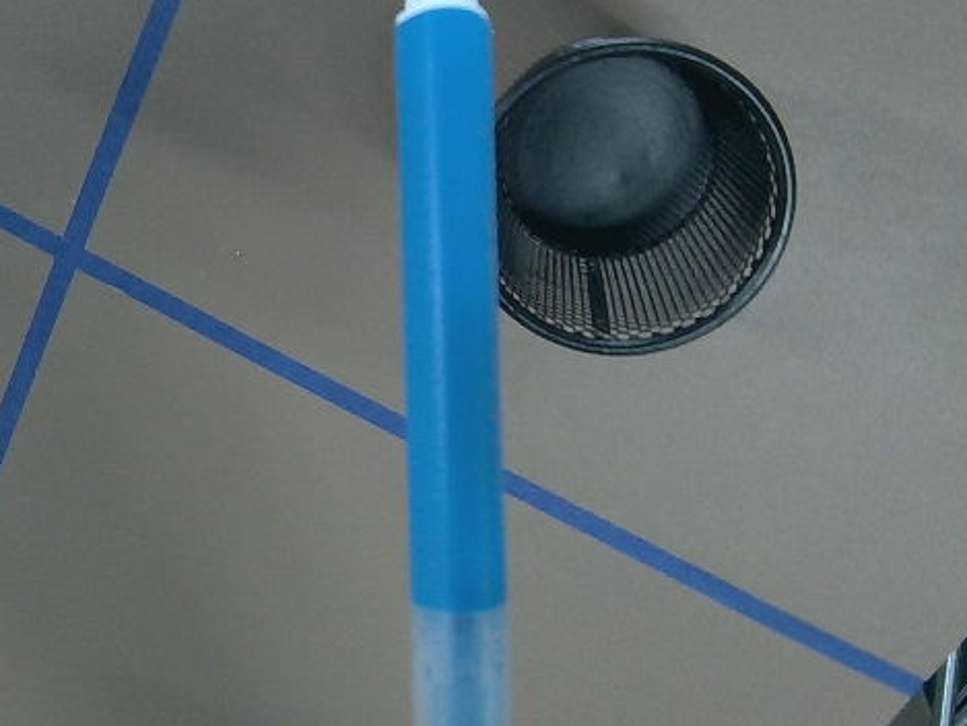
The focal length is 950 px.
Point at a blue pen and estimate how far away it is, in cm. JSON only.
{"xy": [446, 36], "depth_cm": 14.0}
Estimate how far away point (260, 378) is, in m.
0.408
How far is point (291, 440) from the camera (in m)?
0.415
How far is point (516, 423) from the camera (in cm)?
39.4
